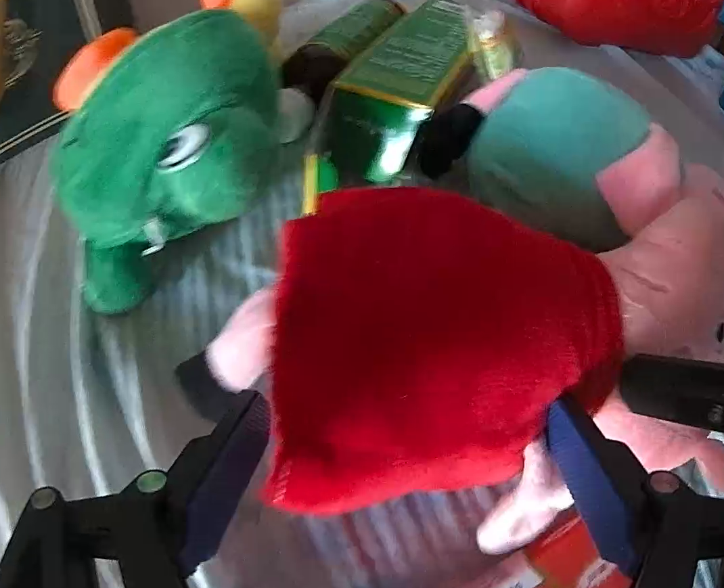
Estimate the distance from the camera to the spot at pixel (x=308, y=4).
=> approximately 34.6 cm
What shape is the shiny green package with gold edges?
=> It is a rectangular box.
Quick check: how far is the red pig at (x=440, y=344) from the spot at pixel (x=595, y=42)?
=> approximately 42.2 cm
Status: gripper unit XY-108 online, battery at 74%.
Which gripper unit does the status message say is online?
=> XY-108
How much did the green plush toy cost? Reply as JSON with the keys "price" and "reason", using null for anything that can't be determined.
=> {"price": null, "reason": "The photo can't show what the toy cost."}
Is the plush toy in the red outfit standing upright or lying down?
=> Lying down
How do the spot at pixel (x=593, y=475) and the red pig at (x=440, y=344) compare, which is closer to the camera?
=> the spot at pixel (x=593, y=475)
